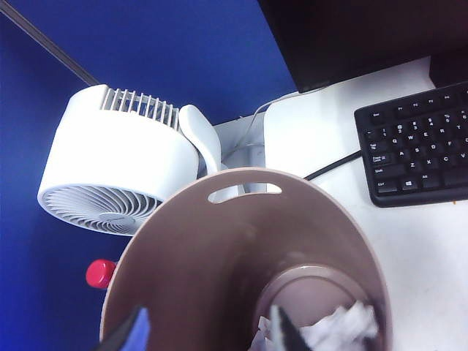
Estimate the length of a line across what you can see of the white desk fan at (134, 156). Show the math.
Actual span ≈ 21.3 cm
Opposite edges: (114, 234), (151, 96)
Span in the image = sqrt((151 - 114)^2 + (234 - 96)^2) = 143 px
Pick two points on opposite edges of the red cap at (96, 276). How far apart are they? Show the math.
Actual span ≈ 3.3 cm
Opposite edges: (93, 286), (104, 259)
Span in the image = sqrt((104 - 93)^2 + (286 - 259)^2) = 29 px
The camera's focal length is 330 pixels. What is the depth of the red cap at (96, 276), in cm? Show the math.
Depth = focal length * actual span / span in the image = 330 * 3.3 / 29 = 37.6 cm
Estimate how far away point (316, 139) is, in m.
0.534
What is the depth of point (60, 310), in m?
0.454
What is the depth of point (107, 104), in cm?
41.9
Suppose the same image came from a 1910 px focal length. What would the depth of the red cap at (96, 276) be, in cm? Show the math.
Depth = focal length * actual span / span in the image = 1910 * 3.3 / 29 = 217.3 cm
